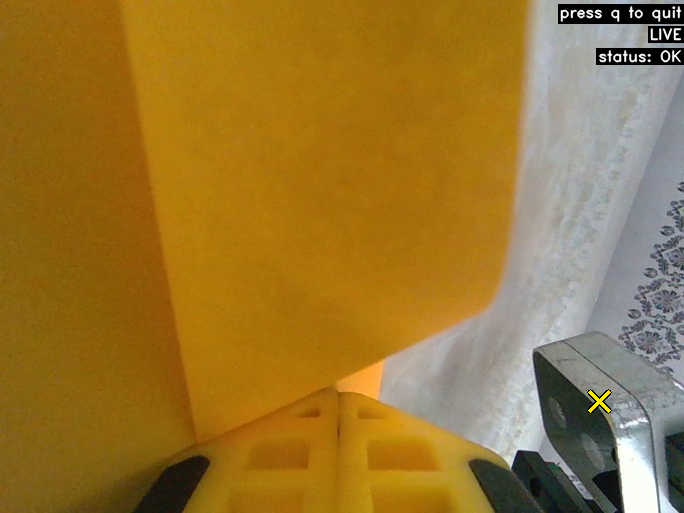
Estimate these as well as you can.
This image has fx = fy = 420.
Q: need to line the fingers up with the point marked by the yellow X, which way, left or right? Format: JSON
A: {"result": "right"}
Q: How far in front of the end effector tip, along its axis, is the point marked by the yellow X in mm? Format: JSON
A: {"result_mm": 15}
